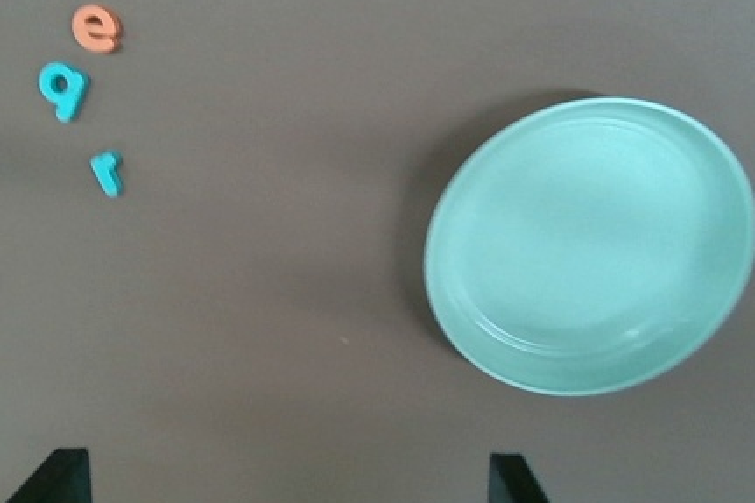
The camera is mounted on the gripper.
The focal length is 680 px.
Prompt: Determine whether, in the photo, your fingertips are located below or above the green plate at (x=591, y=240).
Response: below

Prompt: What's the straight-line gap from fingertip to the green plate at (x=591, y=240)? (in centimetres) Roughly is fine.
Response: 32

